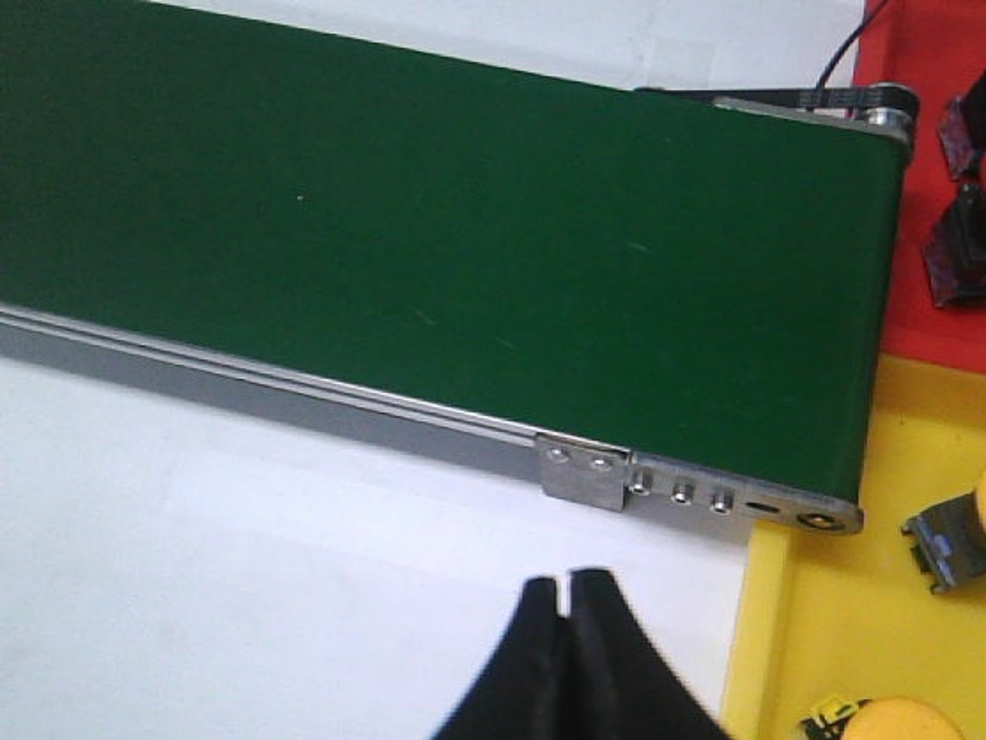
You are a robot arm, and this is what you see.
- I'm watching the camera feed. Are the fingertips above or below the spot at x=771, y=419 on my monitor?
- Below
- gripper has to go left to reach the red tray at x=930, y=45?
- No
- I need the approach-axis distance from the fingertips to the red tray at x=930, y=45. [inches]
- 15.1 inches
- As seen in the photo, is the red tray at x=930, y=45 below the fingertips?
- No
